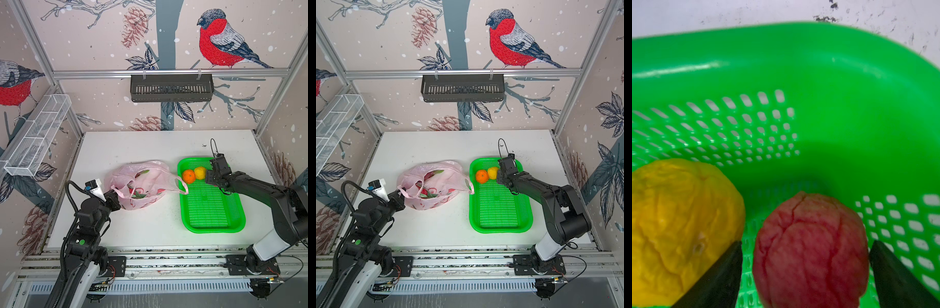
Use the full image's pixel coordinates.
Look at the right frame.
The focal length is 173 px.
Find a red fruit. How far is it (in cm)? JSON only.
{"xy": [810, 253], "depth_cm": 7.5}
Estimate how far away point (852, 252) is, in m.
0.077
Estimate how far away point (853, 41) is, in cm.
6.2
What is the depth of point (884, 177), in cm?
8.8
